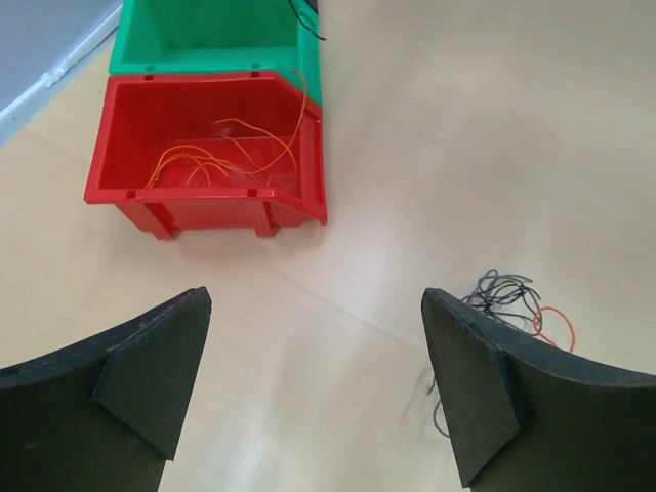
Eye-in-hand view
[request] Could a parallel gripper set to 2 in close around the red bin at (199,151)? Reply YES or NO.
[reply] NO
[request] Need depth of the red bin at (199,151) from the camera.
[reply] About 15 in.
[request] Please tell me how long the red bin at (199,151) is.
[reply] Roughly 7 in.
